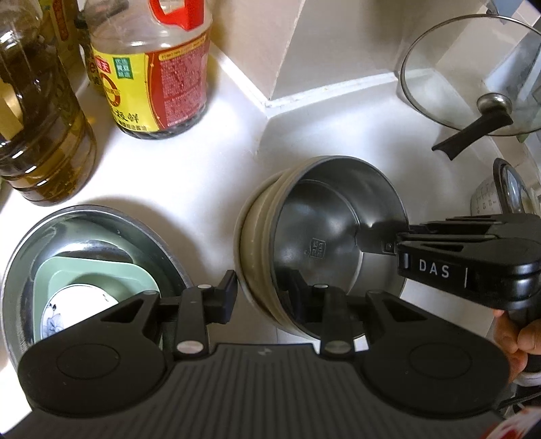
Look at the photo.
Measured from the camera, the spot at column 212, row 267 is 9 inches away.
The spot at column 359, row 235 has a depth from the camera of 7 inches.
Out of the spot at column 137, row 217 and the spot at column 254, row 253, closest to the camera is the spot at column 254, row 253.
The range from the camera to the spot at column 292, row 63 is 7 inches.
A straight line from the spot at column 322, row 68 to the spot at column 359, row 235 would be 7 inches long.
